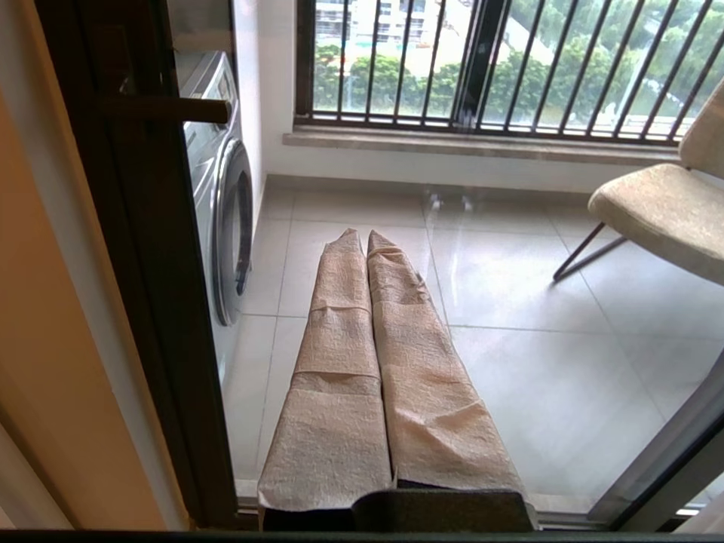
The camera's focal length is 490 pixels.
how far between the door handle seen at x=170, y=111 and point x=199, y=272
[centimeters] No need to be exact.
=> 26
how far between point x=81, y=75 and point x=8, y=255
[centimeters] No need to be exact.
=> 21
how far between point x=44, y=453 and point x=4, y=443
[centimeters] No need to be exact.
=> 8
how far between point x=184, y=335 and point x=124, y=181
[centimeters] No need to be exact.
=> 26
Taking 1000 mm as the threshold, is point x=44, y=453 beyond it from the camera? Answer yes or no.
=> No
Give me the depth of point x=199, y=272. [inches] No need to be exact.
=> 25
